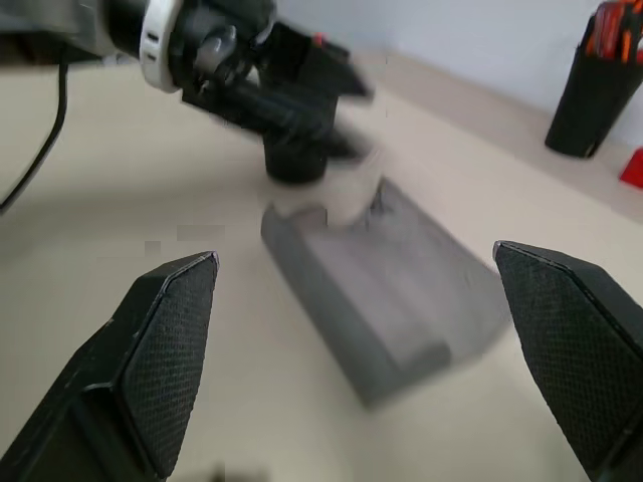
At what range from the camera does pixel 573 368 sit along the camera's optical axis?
0.230 ft

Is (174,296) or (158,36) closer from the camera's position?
(174,296)

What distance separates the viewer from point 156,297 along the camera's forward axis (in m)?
0.069

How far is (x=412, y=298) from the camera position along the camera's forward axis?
10.56 inches

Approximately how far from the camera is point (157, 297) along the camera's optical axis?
0.226 ft

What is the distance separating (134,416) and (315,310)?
18.9 centimetres

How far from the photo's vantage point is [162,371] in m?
0.067

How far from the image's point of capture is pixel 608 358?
2.45 inches

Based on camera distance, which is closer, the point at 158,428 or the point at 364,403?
the point at 158,428

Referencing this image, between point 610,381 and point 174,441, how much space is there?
2.89 inches

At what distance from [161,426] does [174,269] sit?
28 mm

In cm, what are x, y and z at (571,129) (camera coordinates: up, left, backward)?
(13.1, -30.0, -46.5)

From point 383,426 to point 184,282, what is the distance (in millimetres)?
155

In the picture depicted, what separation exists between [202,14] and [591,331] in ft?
0.757

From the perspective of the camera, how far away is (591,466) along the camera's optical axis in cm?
6.5

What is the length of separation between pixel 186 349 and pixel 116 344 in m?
0.019

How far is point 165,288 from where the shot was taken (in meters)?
0.071

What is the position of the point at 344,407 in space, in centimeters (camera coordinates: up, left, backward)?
(-8.6, -1.4, -20.4)

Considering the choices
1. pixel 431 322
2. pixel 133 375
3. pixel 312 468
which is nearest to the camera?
pixel 133 375

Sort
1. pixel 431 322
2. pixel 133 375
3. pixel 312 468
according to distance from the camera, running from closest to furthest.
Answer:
pixel 133 375
pixel 312 468
pixel 431 322

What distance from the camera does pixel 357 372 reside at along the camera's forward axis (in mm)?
212

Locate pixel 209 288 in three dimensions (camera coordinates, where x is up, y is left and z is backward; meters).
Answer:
(-0.012, 0.026, -0.095)

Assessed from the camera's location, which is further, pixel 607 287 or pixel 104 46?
pixel 104 46
